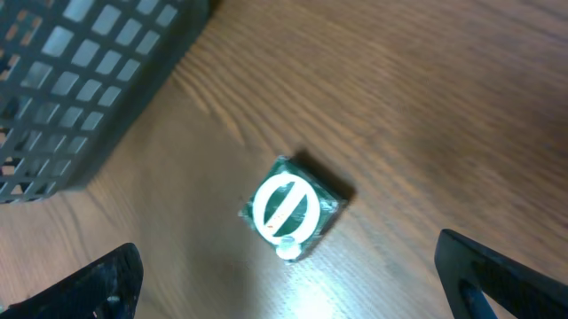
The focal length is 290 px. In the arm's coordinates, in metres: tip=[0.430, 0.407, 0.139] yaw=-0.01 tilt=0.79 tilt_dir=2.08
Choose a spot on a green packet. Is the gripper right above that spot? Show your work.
Green packet: pixel (293, 206)
Where the gripper would land: (363, 243)
Error right in the image ≈ -0.046 m
Error up in the image ≈ 0.027 m
Image right, in the arm's axes = (cos(yaw), sin(yaw)) = (cos(-0.01), sin(-0.01)) = (1.000, -0.010)
Image up, in the arm's axes = (-sin(yaw), cos(yaw)) = (0.010, 1.000)
Move = error right · image right + error up · image up = -0.046 · (1.000, -0.010) + 0.027 · (0.010, 1.000) = (-0.046, 0.027) m
Target = tip + move = (0.430, 0.407) + (-0.046, 0.027) = (0.384, 0.434) m
Distance to move = √((-0.046)² + 0.027²) = 0.053 m
Lined up (within 0.02 m)? 0.053 ≥ 0.02, so no
